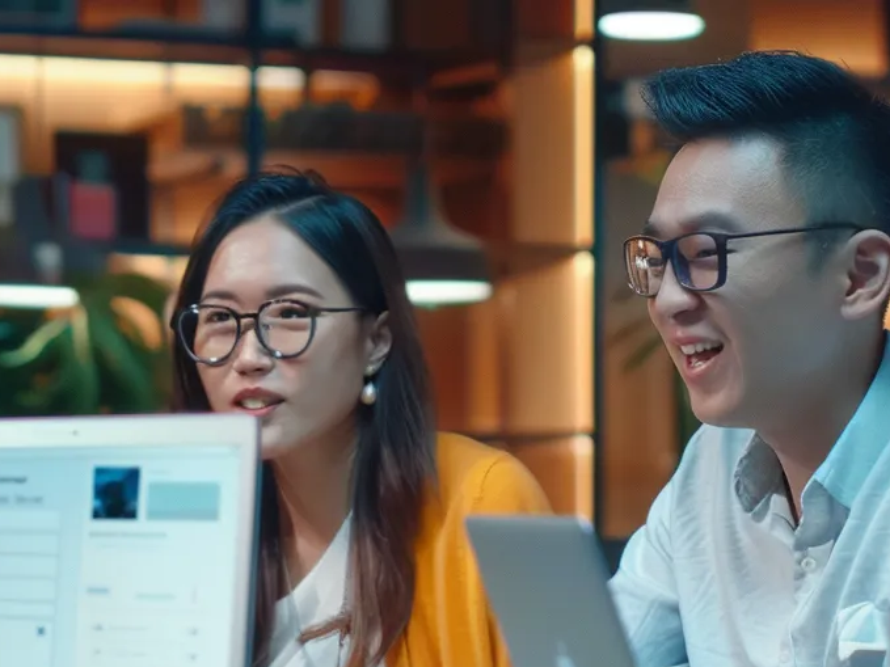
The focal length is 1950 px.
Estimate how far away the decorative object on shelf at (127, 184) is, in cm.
525.0
